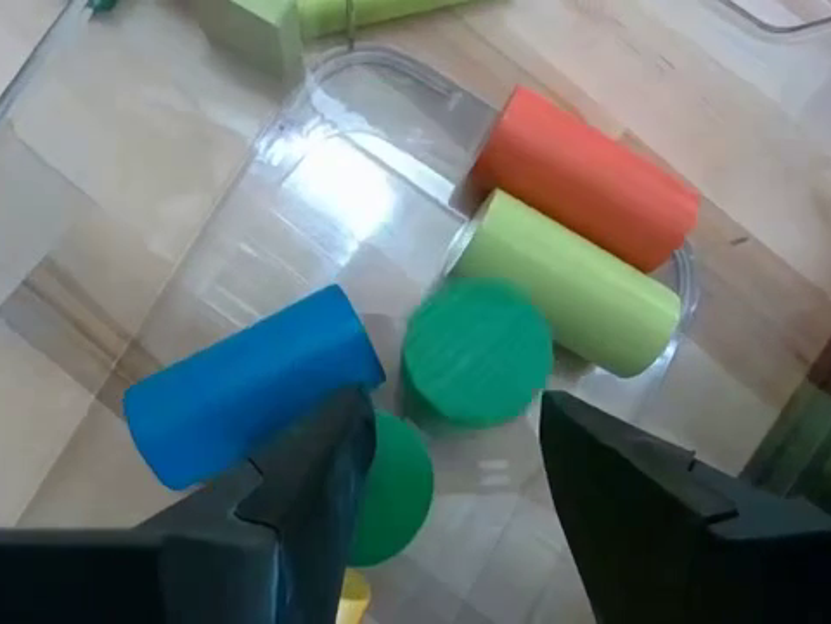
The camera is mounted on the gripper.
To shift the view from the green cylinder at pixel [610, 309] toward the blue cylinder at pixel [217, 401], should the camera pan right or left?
left
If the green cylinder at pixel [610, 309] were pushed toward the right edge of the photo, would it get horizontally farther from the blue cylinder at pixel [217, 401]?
yes
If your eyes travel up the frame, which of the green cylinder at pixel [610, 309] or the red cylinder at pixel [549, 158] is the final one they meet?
the red cylinder
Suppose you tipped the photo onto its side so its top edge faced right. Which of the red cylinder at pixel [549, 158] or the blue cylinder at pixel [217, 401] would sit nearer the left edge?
the blue cylinder
